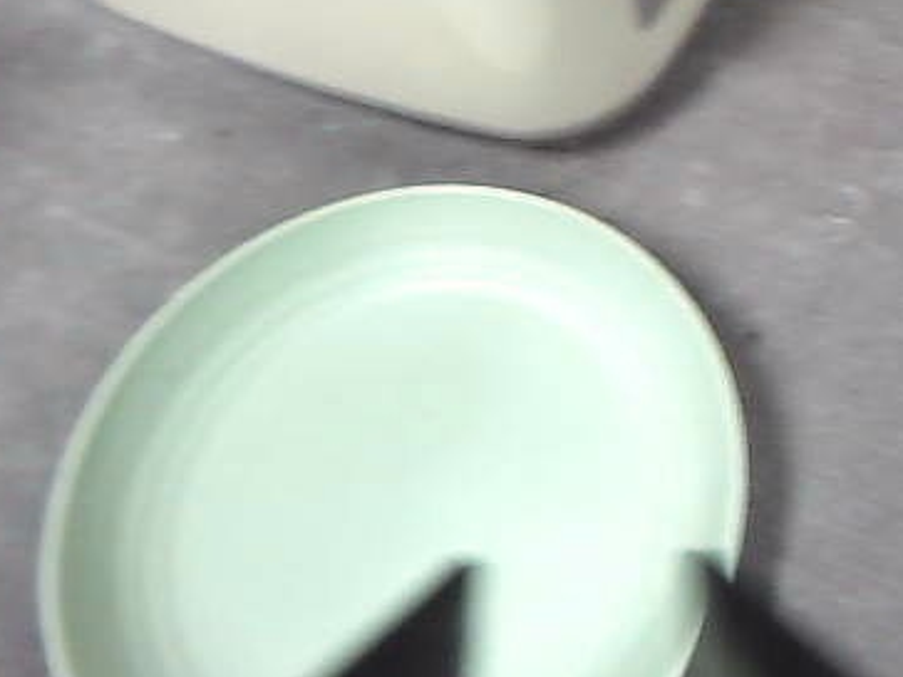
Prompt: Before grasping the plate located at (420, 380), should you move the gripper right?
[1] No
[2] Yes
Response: 1

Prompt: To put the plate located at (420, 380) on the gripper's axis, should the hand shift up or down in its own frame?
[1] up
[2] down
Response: 2

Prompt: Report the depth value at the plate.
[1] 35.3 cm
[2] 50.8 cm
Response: 1

